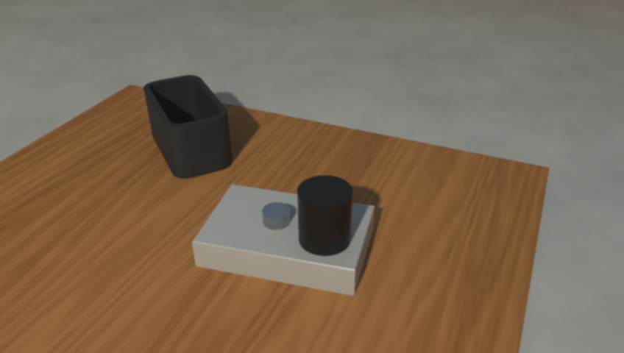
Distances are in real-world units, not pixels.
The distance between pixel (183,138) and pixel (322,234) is 12.6 centimetres.
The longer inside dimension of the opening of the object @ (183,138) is 6.8 centimetres.
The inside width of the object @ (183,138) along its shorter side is 3.3 centimetres.
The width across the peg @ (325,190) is 2.7 centimetres.
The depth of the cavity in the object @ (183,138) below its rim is 3.4 centimetres.
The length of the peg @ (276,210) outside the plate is 0.7 centimetres.
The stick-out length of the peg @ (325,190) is 3.0 centimetres.
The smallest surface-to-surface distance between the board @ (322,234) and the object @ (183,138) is 4.2 centimetres.
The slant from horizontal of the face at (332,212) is 90°.
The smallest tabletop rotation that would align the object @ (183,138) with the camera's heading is 26°.
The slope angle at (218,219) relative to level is 0°.
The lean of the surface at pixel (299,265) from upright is 0°.
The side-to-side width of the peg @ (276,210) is 1.5 centimetres.
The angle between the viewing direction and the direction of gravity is 57°.
